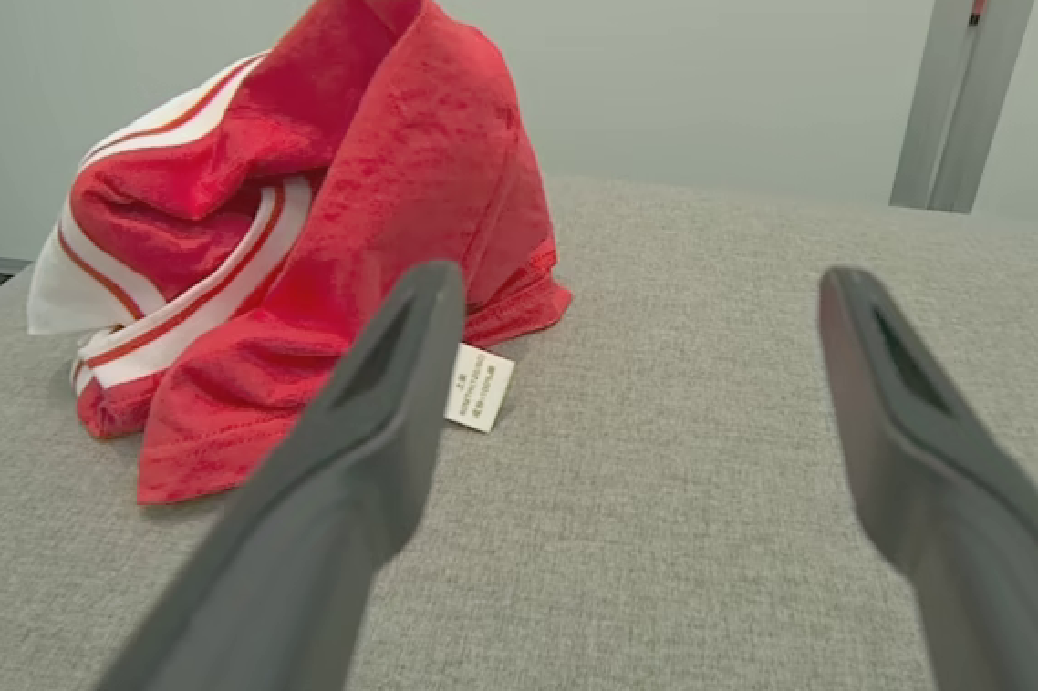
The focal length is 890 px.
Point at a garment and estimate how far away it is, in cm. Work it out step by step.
Pixel: (312, 221)
Edges: (91, 331), (520, 112)
Size in pixels = √((520 - 91)² + (331 - 112)²) = 482 px
Real size ≈ 16.5 cm
Distance from the camera = focal length × real size / size in pixels = 890 × 16.5 / 482 = 30.5 cm
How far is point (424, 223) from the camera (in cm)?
29.0
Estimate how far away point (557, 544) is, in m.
0.265
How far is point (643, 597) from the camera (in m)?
0.251
